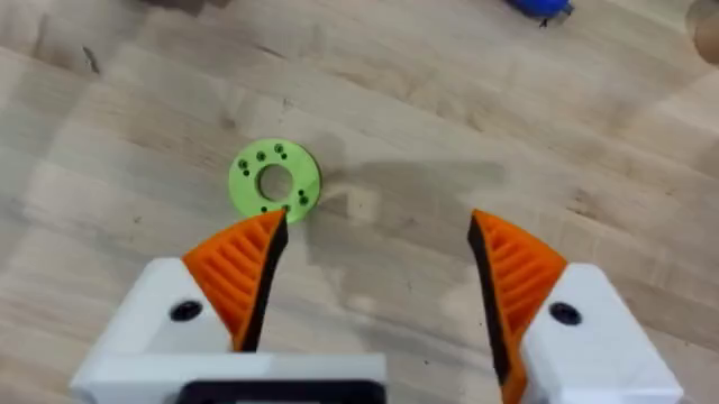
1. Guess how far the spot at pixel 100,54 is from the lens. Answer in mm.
Roughly 414 millimeters.
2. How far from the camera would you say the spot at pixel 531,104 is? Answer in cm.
Roughly 44.6 centimeters.
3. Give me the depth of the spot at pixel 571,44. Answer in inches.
Roughly 17.5 inches.
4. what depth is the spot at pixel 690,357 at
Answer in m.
Roughly 0.475 meters.
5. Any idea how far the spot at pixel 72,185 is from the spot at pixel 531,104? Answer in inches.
Roughly 19.3 inches.
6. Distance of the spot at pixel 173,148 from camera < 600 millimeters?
Yes.
